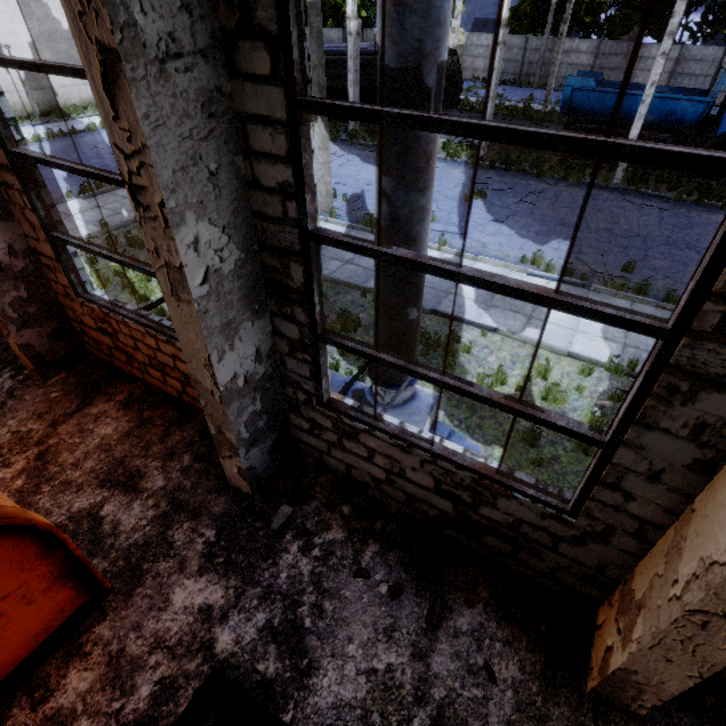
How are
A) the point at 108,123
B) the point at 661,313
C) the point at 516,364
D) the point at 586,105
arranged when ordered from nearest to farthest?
the point at 108,123 → the point at 516,364 → the point at 661,313 → the point at 586,105

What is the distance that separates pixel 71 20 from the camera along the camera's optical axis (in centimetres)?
256

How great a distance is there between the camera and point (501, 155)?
20018 mm

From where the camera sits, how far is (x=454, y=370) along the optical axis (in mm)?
8029

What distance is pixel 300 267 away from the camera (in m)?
3.85

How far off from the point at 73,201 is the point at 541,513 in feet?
55.3

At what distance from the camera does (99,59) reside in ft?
8.57

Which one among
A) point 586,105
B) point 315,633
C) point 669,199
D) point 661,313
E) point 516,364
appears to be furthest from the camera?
point 586,105

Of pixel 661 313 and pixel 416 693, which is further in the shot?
pixel 661 313

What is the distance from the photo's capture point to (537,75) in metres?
36.7

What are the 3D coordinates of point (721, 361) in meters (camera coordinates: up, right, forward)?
(0.01, 2.14, 2.43)

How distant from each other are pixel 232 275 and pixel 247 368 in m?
1.04

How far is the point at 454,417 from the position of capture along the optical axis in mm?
7221

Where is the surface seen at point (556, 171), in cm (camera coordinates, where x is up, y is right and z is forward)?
(812, 818, 1746)

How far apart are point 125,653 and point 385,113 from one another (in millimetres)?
5347

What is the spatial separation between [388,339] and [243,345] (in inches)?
67.9

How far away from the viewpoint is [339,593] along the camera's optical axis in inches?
181

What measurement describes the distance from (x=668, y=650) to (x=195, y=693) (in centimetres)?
395

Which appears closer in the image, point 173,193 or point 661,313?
point 173,193

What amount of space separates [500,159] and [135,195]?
19658mm

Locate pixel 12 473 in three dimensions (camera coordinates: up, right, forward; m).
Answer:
(-1.47, -4.68, 6.00)

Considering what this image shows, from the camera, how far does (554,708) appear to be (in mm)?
3802
